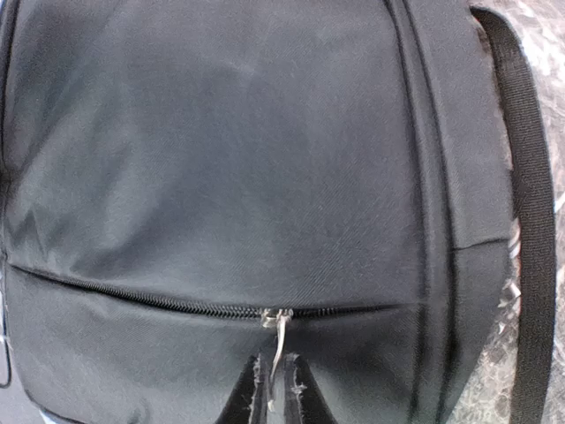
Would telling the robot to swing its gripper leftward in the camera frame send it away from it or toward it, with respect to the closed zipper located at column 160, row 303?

Toward it.

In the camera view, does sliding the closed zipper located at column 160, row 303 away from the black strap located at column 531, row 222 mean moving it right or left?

Left.

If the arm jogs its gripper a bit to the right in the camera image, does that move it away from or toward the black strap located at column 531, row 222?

Toward.

